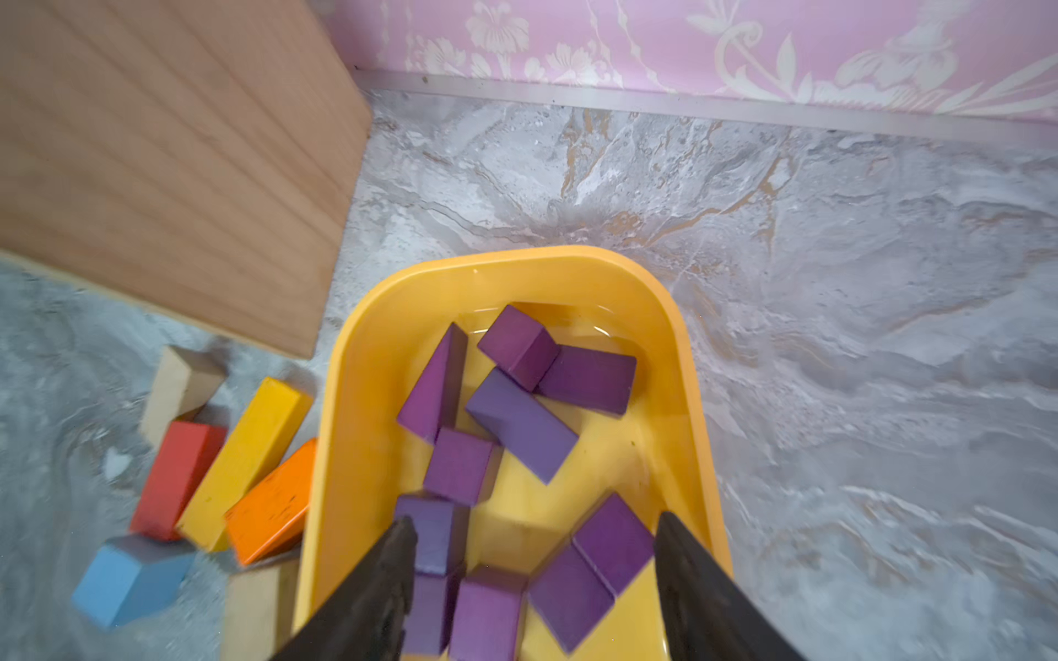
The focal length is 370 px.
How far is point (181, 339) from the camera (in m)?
0.270
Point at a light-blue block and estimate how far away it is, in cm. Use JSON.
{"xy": [138, 570], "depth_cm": 19.3}
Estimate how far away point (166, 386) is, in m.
0.238
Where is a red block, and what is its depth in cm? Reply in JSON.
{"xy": [193, 442], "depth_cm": 22.8}
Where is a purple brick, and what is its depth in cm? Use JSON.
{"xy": [431, 405], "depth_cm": 19.9}
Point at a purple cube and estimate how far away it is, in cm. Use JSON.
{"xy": [505, 409], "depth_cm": 20.6}
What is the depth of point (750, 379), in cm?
21.1
